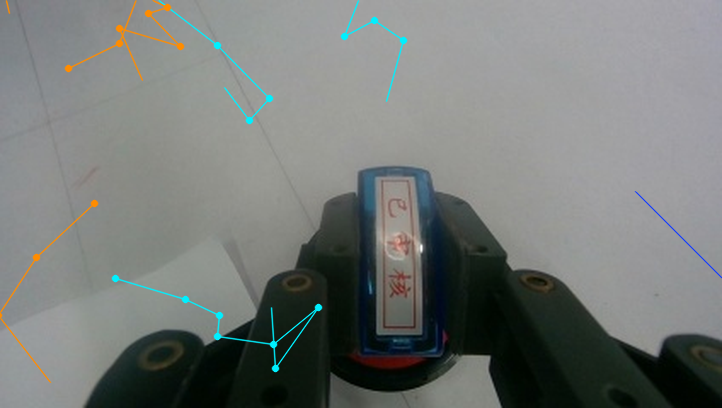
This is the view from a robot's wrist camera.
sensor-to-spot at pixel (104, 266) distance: 15.5 cm
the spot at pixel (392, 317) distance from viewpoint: 8.5 cm
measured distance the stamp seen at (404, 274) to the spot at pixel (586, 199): 12.0 cm
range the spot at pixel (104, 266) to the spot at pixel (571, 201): 20.3 cm
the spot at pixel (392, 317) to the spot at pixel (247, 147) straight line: 12.2 cm
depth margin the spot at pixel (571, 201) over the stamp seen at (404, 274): 7.7 cm
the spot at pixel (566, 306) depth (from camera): 6.3 cm
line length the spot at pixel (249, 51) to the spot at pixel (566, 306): 19.3 cm
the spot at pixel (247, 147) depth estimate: 17.6 cm
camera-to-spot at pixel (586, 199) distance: 16.3 cm
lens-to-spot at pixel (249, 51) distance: 19.8 cm
